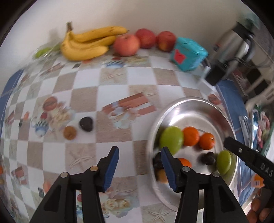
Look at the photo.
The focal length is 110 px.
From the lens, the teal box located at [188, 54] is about 0.21m away.
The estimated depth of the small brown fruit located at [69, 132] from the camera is 0.15m.
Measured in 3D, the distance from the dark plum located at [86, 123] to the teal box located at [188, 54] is 0.29m.
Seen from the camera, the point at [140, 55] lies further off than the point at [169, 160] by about 0.18m.
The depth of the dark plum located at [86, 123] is 0.16m.
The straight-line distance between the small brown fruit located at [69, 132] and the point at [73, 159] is 0.05m.
